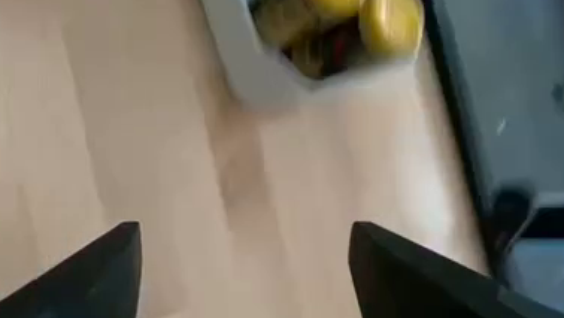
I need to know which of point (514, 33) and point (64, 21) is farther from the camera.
Probably point (514, 33).
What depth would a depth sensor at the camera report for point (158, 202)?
341mm.
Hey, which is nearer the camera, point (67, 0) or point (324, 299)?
Point (67, 0) is the nearer one.
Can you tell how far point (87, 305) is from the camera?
Around 65mm.
